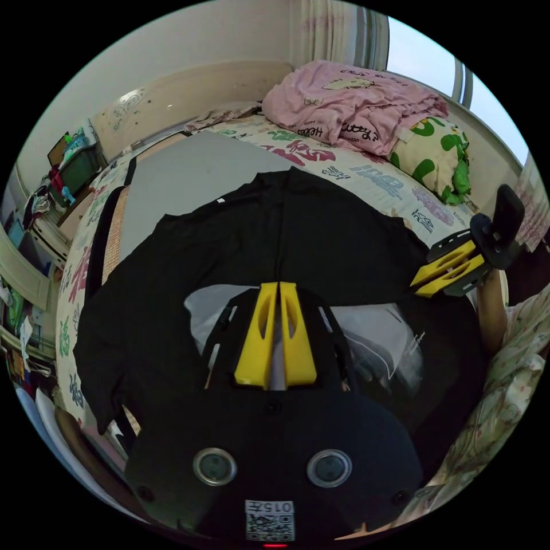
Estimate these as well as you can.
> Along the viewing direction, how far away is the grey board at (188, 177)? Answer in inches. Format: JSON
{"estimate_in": 18.4}
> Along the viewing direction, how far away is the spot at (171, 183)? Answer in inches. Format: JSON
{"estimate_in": 18.3}
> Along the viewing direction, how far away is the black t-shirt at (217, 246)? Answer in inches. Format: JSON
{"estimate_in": 11.8}
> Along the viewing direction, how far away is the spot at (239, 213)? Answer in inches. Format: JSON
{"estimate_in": 13.4}
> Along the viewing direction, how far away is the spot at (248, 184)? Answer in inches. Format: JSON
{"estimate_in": 15.5}
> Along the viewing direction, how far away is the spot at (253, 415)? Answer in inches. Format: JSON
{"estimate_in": 1.7}
